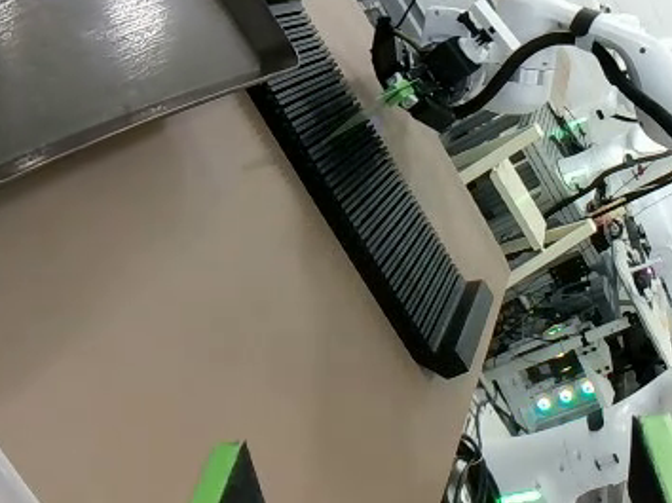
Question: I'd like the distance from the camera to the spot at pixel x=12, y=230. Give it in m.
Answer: 0.389 m

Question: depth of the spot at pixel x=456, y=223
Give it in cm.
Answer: 96.9 cm

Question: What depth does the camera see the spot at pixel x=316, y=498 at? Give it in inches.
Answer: 20.0 in

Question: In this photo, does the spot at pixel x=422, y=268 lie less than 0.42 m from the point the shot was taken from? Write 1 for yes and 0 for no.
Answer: 0

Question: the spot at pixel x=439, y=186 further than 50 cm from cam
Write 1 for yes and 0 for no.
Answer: 1

